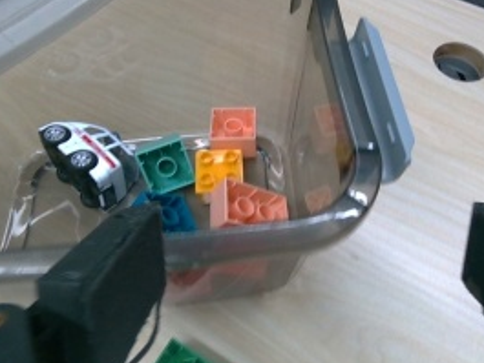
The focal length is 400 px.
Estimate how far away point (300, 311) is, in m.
0.246
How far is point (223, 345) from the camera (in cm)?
23.6
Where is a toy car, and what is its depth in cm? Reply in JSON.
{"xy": [92, 157], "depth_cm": 24.2}
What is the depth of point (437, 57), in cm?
36.9
